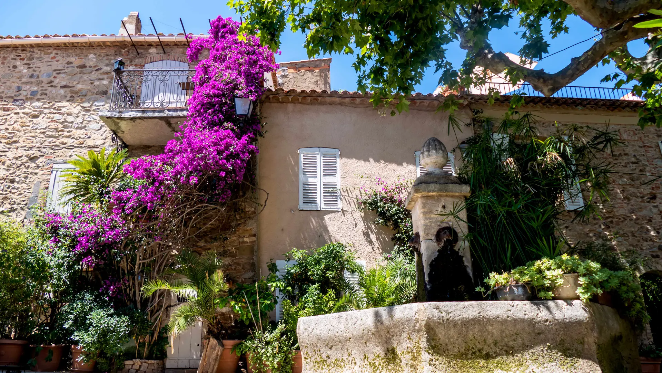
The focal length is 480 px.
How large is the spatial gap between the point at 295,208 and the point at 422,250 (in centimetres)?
488

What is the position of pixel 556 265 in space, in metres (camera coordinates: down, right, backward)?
(0.67, 1.92, -4.06)

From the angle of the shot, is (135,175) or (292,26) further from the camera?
(135,175)

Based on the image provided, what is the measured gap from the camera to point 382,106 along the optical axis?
9875 mm

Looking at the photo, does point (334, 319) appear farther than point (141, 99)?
No

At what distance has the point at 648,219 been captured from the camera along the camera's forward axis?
1023 cm

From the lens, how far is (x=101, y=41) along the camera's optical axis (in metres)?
10.9

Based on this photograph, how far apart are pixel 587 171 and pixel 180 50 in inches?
359

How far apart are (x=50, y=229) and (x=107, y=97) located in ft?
11.8

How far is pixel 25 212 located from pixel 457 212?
8989mm

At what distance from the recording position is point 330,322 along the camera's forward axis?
404cm

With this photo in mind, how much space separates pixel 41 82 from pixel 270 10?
7197 mm

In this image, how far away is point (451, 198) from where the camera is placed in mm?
4781

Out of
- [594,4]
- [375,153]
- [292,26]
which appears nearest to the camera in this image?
[594,4]

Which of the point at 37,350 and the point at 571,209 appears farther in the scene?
the point at 571,209

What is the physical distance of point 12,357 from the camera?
7363mm

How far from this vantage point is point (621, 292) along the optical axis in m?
4.25

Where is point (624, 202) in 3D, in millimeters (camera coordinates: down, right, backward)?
(353, 6324, -10281)

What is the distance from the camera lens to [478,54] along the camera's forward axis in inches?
252

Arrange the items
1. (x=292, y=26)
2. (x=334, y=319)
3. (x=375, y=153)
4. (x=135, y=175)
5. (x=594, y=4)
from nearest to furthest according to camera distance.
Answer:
(x=334, y=319) < (x=594, y=4) < (x=292, y=26) < (x=135, y=175) < (x=375, y=153)

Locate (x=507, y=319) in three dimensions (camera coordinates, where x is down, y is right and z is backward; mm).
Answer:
(966, 1284, -3471)

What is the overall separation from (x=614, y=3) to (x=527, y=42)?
223 centimetres

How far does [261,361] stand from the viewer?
7117mm
